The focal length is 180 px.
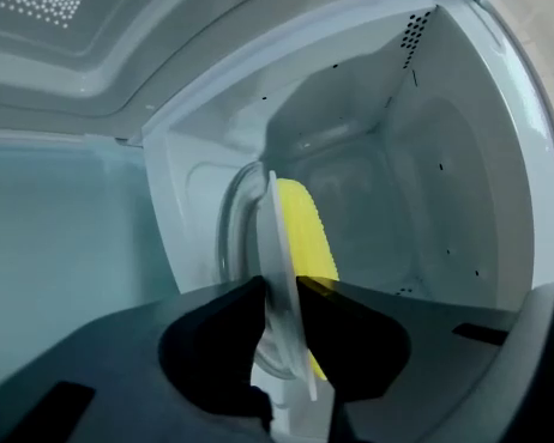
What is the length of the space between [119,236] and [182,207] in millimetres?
52

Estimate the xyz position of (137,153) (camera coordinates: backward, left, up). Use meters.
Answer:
(-0.116, 0.111, 0.049)

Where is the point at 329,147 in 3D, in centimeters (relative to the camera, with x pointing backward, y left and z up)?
(-26.6, -8.4, 11.7)

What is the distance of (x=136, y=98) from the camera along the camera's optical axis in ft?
0.232

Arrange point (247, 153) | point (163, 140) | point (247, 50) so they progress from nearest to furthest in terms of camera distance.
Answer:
point (247, 50) < point (163, 140) < point (247, 153)

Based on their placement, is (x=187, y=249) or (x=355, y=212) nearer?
(x=187, y=249)

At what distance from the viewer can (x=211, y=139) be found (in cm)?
12.7

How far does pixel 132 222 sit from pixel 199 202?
0.177ft

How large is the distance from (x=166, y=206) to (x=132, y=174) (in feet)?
0.165

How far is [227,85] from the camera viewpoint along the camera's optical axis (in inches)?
3.05

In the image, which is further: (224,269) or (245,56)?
(224,269)

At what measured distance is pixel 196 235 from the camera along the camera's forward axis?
0.105m

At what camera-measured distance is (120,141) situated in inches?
3.96

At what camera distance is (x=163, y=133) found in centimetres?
9.3

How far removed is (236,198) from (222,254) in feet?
0.141

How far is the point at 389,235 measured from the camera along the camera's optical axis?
26.6 centimetres

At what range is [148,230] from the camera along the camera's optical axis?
121 millimetres

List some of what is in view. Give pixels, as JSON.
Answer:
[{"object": "thin white plate", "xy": [264, 237]}, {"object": "white microwave oven", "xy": [449, 189]}]
